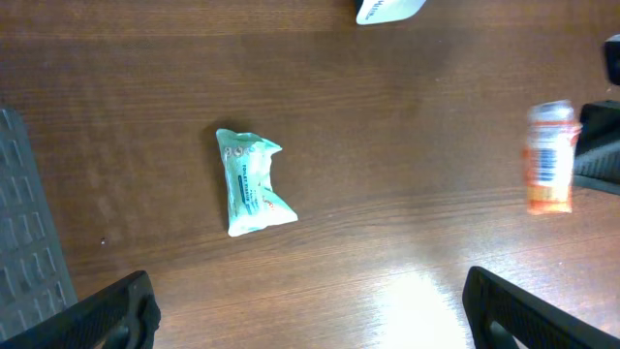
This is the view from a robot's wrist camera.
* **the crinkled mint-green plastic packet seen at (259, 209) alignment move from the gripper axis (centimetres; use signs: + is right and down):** (-6, 12)
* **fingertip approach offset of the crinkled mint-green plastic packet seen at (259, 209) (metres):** 0.23
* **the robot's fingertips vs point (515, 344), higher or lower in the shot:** higher
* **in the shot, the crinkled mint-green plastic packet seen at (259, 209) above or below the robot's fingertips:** above
